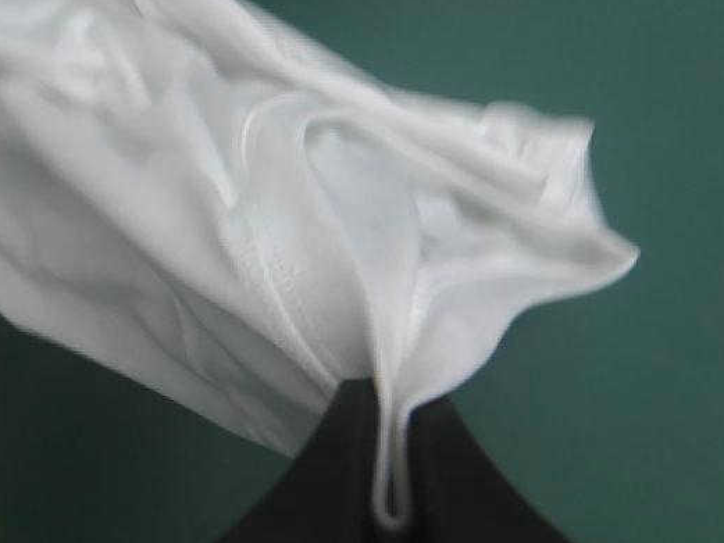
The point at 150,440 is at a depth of 358 mm.
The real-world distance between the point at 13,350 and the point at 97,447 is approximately 67 mm.
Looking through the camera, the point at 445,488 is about 85 mm away.
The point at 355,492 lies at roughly 84 mm from the camera.
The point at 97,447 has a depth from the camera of 357 mm.
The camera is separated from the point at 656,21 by 379 mm.
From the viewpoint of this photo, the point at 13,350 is 363 mm away.
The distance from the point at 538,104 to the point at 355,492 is 331 mm.
